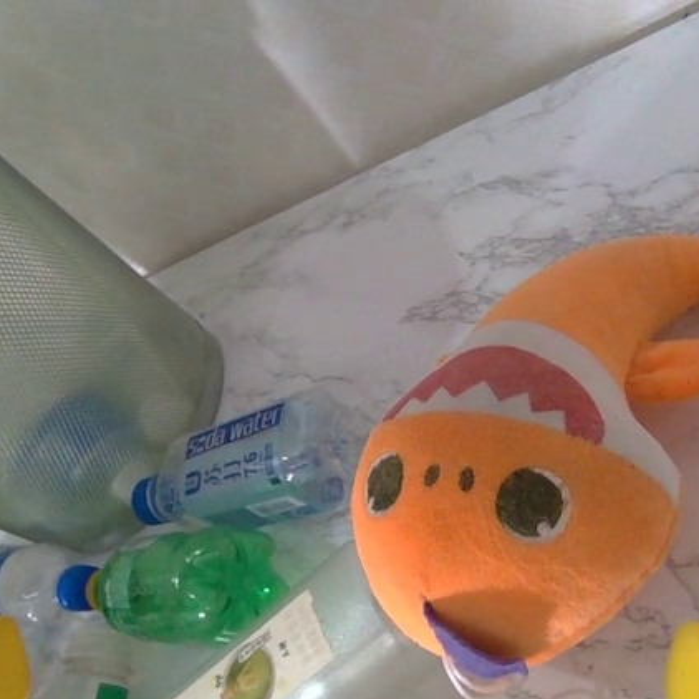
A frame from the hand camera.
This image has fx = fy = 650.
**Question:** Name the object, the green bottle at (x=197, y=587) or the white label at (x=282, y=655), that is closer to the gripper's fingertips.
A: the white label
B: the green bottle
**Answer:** A

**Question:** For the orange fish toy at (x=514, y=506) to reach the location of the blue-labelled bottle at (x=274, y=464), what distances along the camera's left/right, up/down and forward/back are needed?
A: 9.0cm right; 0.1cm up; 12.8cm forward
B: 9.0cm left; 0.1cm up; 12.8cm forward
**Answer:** B

